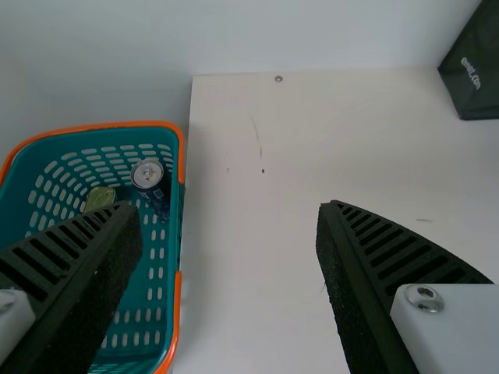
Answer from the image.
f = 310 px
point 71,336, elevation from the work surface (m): 0.361
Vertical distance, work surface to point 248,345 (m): 0.000
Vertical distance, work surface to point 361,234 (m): 0.344
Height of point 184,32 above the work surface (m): 0.097
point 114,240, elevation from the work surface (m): 0.347
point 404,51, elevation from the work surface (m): 0.034
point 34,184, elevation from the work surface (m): 0.019
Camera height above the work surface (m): 0.438
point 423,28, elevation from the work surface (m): 0.080
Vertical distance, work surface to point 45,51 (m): 0.075
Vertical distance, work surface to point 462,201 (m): 0.000
